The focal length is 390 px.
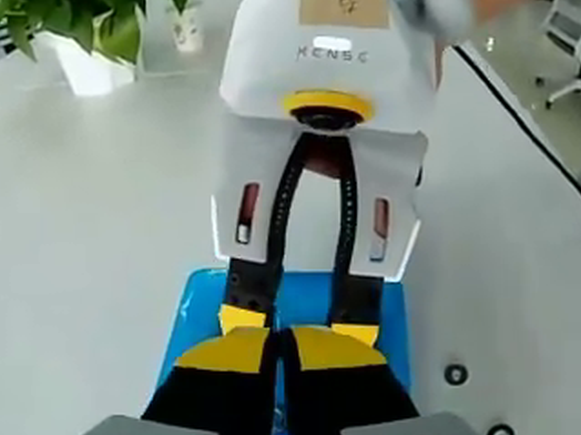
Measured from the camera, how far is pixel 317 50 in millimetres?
93

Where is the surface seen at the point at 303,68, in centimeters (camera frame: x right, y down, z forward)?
(0.4, -3.9, 9.6)

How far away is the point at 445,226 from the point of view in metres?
0.30

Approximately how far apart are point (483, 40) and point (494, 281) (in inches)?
120.65

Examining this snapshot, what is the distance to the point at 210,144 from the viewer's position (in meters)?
0.41

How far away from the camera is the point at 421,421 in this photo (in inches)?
2.44

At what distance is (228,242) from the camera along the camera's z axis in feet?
0.55

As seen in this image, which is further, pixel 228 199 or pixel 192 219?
pixel 192 219

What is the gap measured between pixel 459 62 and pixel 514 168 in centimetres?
27.0

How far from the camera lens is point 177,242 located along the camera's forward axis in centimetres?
30.8

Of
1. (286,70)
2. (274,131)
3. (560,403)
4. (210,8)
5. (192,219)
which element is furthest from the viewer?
(210,8)

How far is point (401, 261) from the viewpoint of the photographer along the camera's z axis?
0.16 m

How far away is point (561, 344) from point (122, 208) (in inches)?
15.08

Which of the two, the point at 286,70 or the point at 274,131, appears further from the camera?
the point at 274,131

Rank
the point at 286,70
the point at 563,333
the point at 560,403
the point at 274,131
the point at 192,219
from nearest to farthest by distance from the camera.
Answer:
the point at 286,70 → the point at 274,131 → the point at 560,403 → the point at 563,333 → the point at 192,219

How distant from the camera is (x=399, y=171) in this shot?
157 mm

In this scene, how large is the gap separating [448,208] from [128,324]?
27.3 cm

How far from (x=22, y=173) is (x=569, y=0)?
2.38 metres

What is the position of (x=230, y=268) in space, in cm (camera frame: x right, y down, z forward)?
(-2.6, 2.3, 16.7)

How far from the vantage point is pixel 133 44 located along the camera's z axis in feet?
1.42

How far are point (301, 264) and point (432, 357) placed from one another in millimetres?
118

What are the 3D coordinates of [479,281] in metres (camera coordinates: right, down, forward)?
(0.140, 0.052, 0.260)

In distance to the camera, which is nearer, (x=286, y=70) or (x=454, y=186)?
(x=286, y=70)
